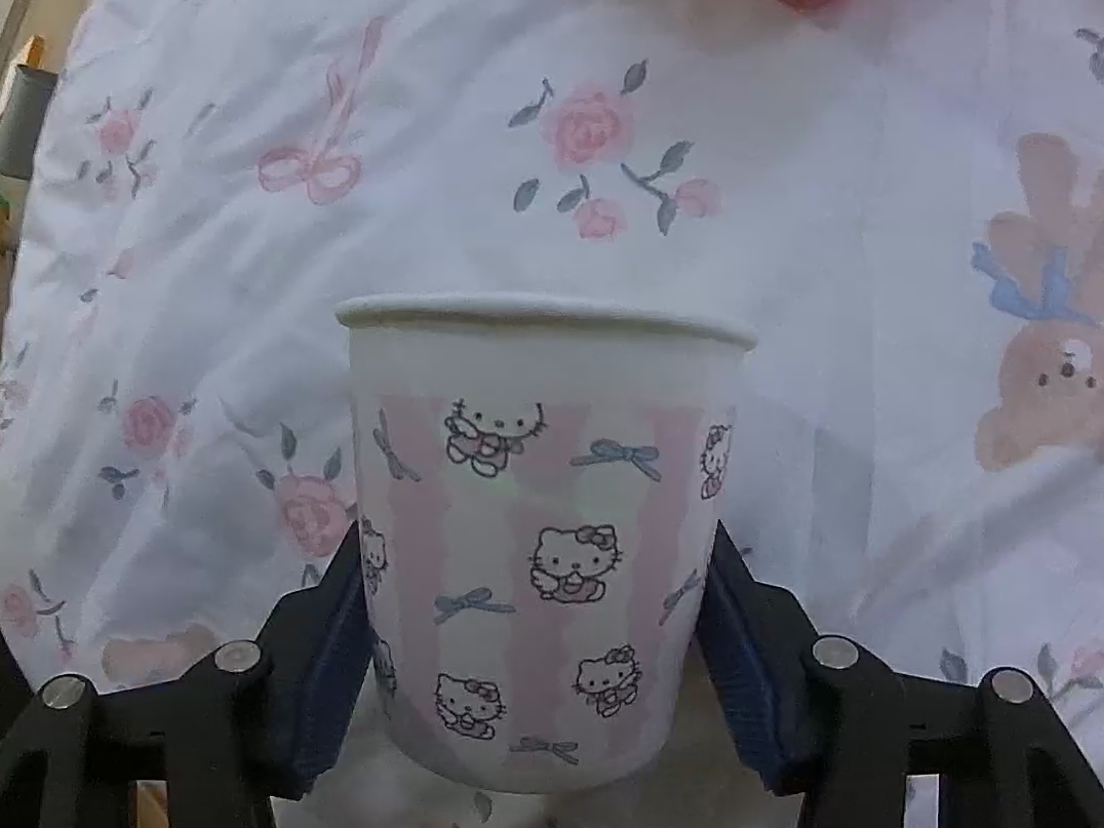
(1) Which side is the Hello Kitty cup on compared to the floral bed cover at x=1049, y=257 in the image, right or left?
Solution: Left.
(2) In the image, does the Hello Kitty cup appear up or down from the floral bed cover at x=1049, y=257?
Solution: Down.
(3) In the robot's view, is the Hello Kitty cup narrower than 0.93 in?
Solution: No.
